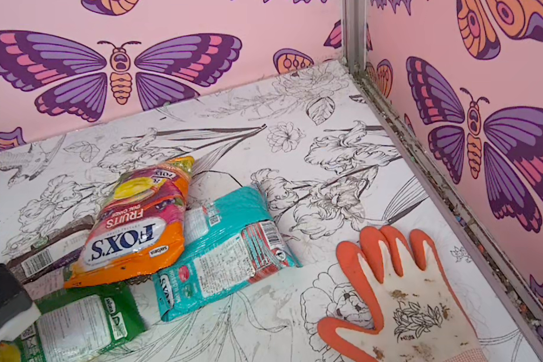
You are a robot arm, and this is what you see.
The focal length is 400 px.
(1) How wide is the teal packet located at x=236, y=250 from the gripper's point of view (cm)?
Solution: About 14 centimetres across.
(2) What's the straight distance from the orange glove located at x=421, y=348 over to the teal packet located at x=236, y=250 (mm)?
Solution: Approximately 206 millimetres.
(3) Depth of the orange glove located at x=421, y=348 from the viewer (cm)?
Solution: Estimated at 36 centimetres.
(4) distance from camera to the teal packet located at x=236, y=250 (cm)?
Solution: Somewhere near 43 centimetres.
